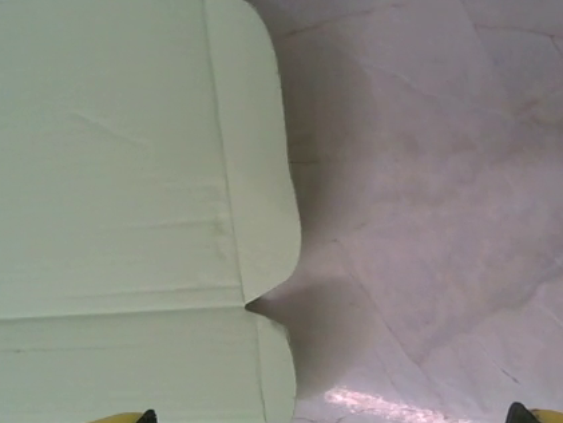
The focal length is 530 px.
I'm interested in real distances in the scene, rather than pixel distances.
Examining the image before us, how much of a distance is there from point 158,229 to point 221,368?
5.0 centimetres

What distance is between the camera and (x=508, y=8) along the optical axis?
0.384ft

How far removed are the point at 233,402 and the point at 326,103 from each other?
0.100 metres

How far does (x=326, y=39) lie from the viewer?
0.145m

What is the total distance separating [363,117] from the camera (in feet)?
0.466

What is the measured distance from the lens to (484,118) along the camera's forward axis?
0.405ft

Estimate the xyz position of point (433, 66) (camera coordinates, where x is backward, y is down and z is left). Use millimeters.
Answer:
(-129, -36, -38)

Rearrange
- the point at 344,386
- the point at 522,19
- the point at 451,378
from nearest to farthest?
the point at 522,19, the point at 451,378, the point at 344,386

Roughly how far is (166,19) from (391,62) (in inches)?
2.75

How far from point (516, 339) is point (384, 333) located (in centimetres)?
3.7

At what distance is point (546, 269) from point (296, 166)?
0.244 ft

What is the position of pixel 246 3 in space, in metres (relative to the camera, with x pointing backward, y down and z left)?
(-0.150, -0.058, 0.009)

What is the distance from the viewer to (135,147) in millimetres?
172

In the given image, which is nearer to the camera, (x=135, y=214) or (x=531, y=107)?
(x=531, y=107)

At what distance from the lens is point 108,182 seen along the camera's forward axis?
17.7 centimetres

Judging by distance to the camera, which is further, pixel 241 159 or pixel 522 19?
pixel 241 159

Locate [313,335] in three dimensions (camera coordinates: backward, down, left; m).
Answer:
(-0.162, 0.039, -0.010)

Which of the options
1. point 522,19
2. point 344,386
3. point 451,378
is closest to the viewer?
point 522,19

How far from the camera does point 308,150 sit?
15.4cm

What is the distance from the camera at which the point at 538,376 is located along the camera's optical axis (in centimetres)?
12.4

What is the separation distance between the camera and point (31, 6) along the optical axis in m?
0.179

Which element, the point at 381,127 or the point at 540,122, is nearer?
the point at 540,122

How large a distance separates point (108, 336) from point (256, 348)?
56 millimetres
